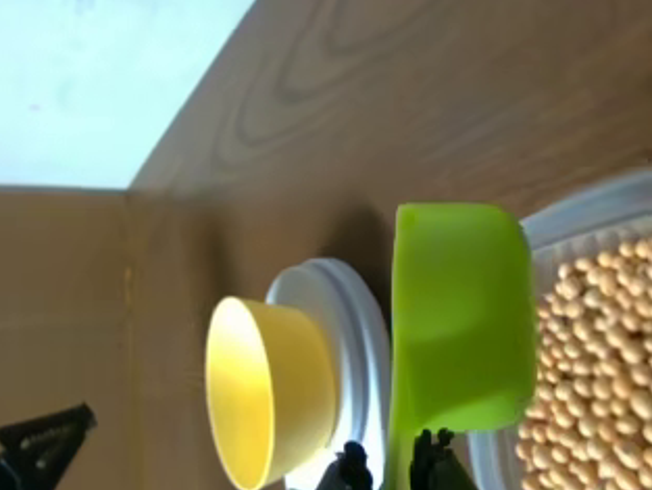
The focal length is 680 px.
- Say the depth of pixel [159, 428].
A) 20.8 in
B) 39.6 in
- B
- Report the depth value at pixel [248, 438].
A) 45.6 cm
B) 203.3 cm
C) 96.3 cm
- A
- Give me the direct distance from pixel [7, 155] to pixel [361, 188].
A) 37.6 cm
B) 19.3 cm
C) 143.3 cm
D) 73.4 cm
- D
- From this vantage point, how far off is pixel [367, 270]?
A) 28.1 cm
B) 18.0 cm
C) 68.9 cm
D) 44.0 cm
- D
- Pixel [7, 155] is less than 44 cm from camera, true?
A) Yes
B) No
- B
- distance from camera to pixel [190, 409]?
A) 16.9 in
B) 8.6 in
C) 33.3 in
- C
